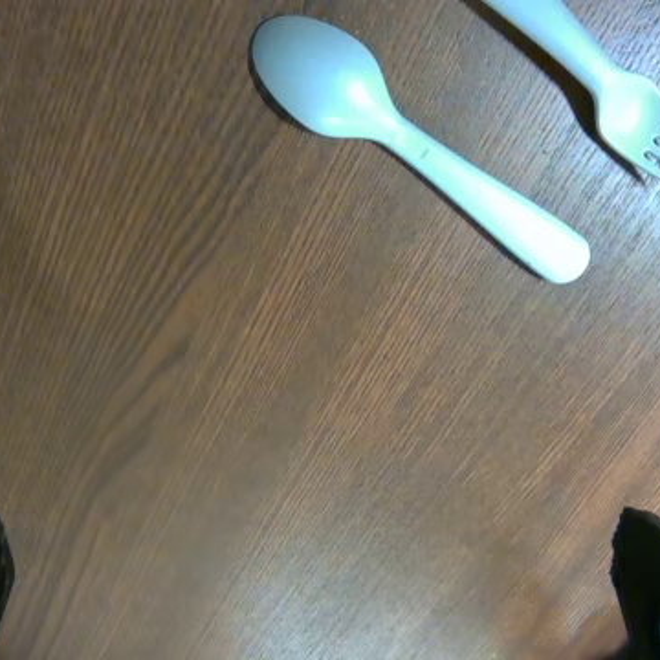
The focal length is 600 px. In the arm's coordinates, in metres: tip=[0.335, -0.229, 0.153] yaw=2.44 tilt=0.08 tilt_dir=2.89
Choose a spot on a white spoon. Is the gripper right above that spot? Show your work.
White spoon: pixel (321, 74)
Where the gripper would land: (269, 261)
Offset right in the picture ≈ 0.019 m
Offset up in the picture ≈ 0.071 m
Picture right, in the arm's axes = (cos(yaw), sin(yaw)) = (cos(2.44), sin(2.44)) = (-0.764, 0.645)
Picture up, in the arm's axes = (-sin(yaw), cos(yaw)) = (-0.645, -0.764)
Move = offset right × picture right + offset up × picture up = 0.019 × (-0.764, 0.645) + 0.071 × (-0.645, -0.764) = (-0.060, -0.042) m
Goal = tip + move = (0.335, -0.229) + (-0.060, -0.042) = (0.275, -0.271) m
Distance to move = √((-0.060)² + (-0.042)²) = 0.073 m
Lined up (within 0.02 m)? 0.073 ≥ 0.02, so no
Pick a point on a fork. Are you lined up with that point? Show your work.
Fork: pixel (642, 125)
Where the gripper would land: (269, 261)
Offset right in the picture ≈ 0.142 m
Offset up in the picture ≈ 0.055 m
Picture right, in the arm's axes = (cos(yaw), sin(yaw)) = (cos(2.44), sin(2.44)) = (-0.764, 0.645)
Picture up, in the arm's axes = (-sin(yaw), cos(yaw)) = (-0.645, -0.764)
Move = offset right × picture right + offset up × picture up = 0.142 × (-0.764, 0.645) + 0.055 × (-0.645, -0.764) = (-0.144, 0.050) m
Goal = tip + move = (0.335, -0.229) + (-0.144, 0.050) = (0.191, -0.179) m
Distance to move = √((-0.144)² + 0.050²) = 0.152 m
Lined up (within 0.02 m)? 0.152 ≥ 0.02, so no
